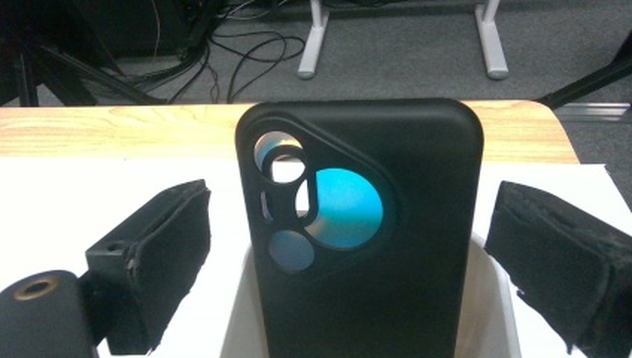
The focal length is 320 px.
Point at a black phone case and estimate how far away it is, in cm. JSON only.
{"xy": [361, 257], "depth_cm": 11.2}
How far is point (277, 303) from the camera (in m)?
0.123
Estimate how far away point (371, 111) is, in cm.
9.7
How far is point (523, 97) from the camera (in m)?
1.160
